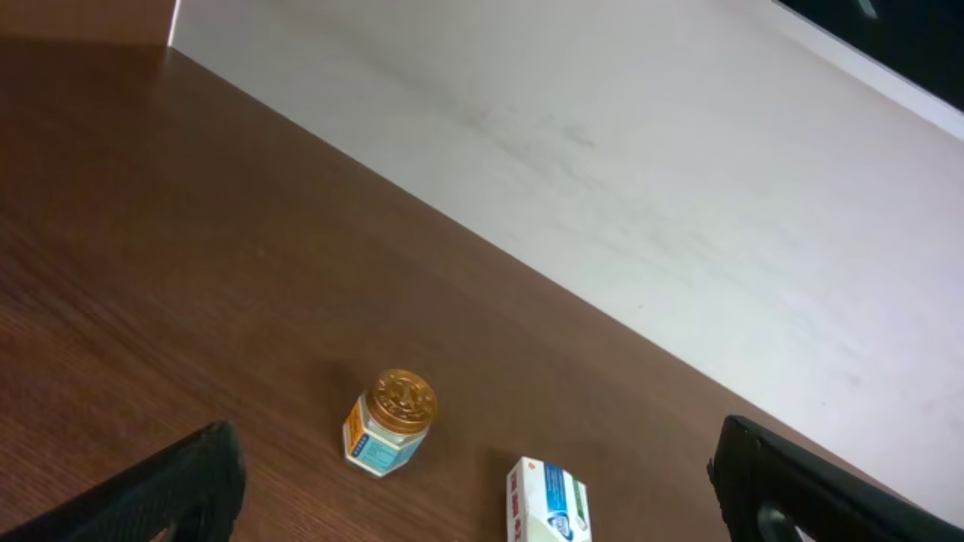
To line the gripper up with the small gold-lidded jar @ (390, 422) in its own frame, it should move 0.051m left and 0.122m down.
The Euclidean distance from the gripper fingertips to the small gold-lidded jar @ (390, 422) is 0.190m.
